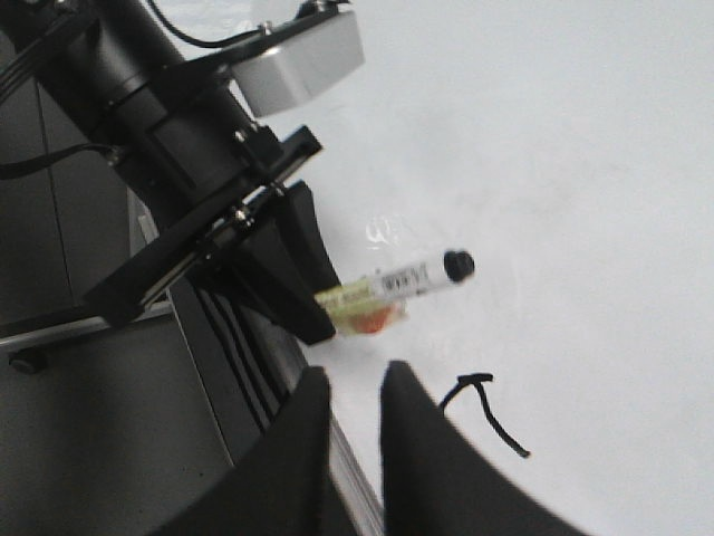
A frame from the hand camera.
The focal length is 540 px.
the spot at (x=142, y=472) vs the spot at (x=536, y=467) nearer ... spot at (x=536, y=467)
the spot at (x=276, y=307) z distance from camera (centimetres) ... 25.9
sensor-to-spot at (x=79, y=66) distance (centimetres) ... 21.7
